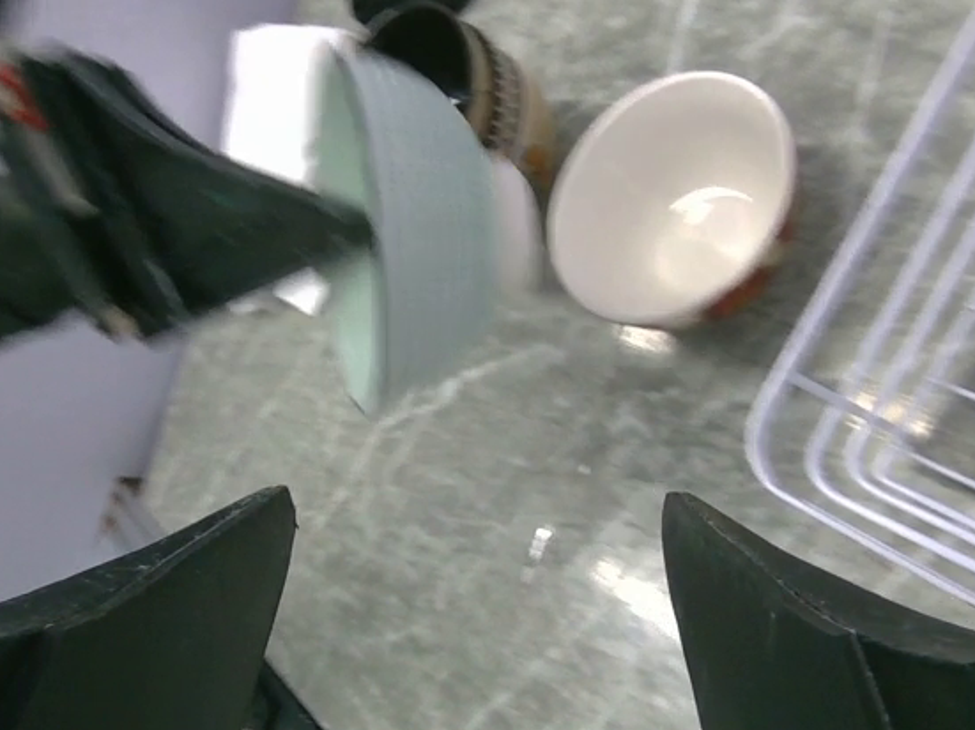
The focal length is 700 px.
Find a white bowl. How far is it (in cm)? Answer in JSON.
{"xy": [675, 190], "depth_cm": 35.8}
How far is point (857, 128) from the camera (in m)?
0.319
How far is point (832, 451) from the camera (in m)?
0.305
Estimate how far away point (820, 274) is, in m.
0.320
